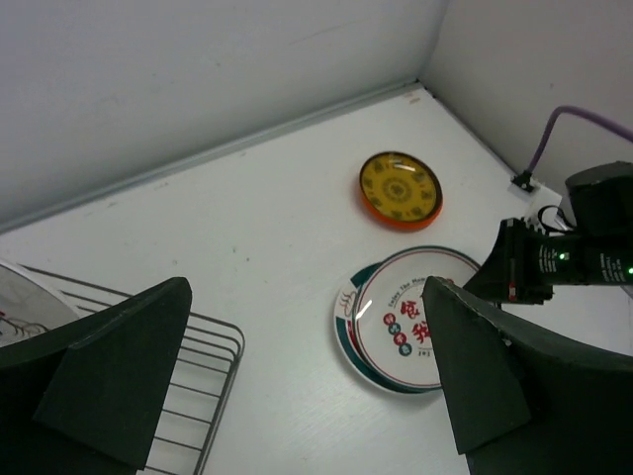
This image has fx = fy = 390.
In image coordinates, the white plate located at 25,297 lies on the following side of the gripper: left.
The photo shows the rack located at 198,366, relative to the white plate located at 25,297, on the right.
